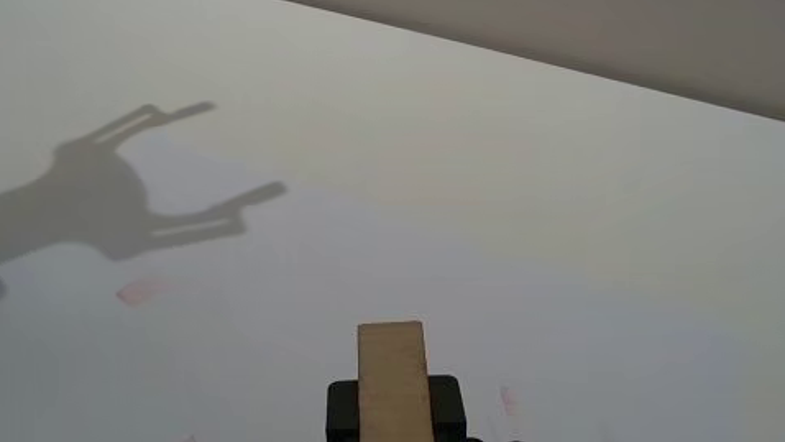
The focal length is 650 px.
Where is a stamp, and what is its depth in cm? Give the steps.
Pixel: (394, 368)
Edges: (359, 426), (435, 424)
Apparent size = sqrt((435 - 359)^2 + (426 - 424)^2) = 76 px
Real size: about 1.8 cm
Distance = focal length * real size / apparent size = 650 * 1.8 / 76 = 15.4 cm
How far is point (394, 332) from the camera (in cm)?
16.5
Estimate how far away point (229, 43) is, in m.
0.414
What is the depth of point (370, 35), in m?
0.429
